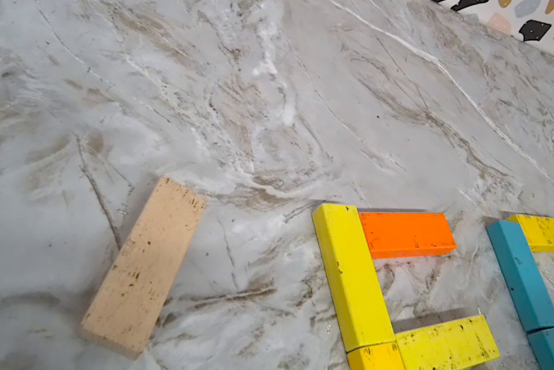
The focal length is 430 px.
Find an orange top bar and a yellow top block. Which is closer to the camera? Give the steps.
Orange top bar: pixel (399, 236), depth ≈ 30.5 cm
Yellow top block: pixel (353, 280), depth ≈ 26.6 cm
Depths: 26.6 < 30.5
Closer: yellow top block
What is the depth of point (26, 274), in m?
0.196
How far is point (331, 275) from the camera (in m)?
0.271
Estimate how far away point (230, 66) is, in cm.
32.1
